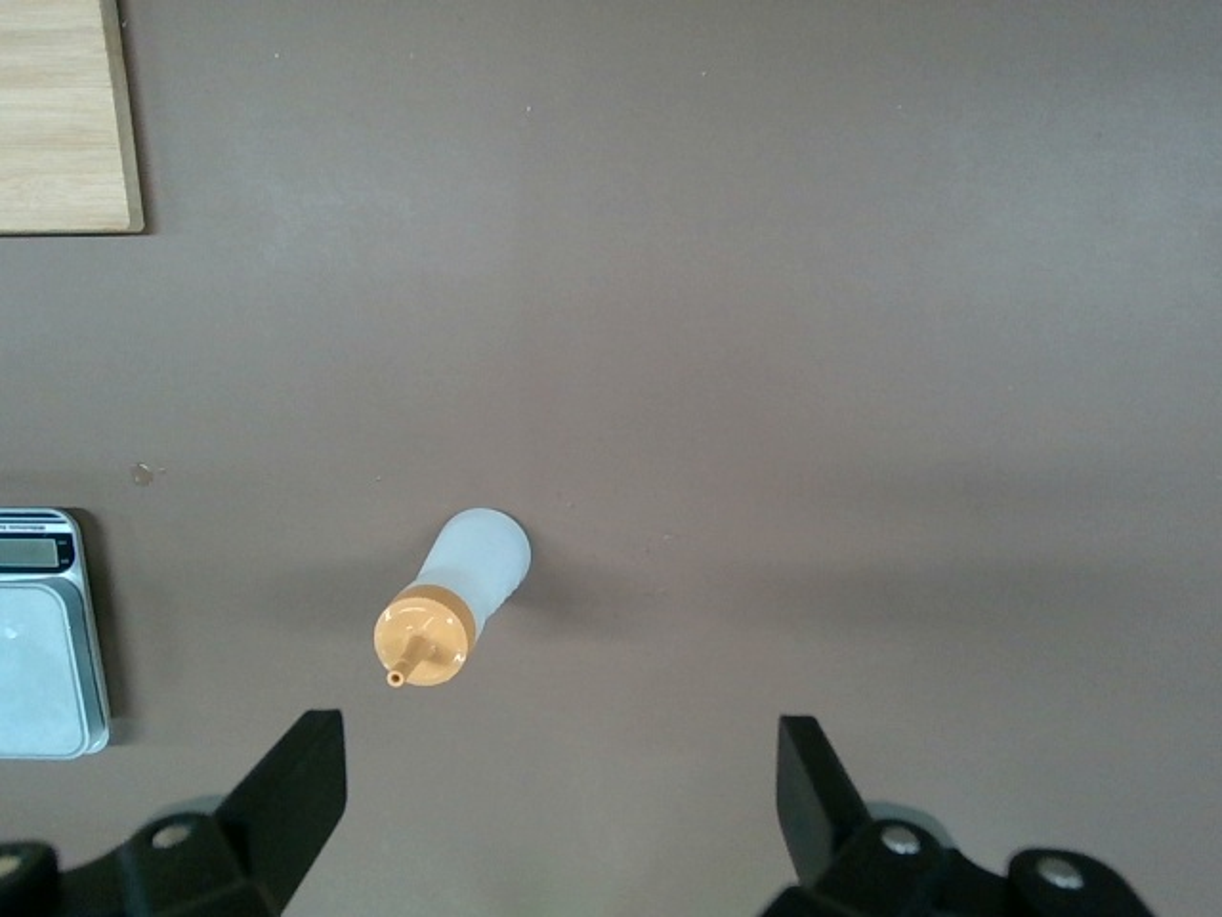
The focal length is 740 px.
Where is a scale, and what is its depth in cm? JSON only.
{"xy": [52, 688], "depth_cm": 56.1}
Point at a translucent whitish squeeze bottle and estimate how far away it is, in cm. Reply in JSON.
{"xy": [426, 631], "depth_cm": 39.9}
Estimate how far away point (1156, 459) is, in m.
0.517
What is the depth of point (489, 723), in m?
0.588
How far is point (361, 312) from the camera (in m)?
0.527
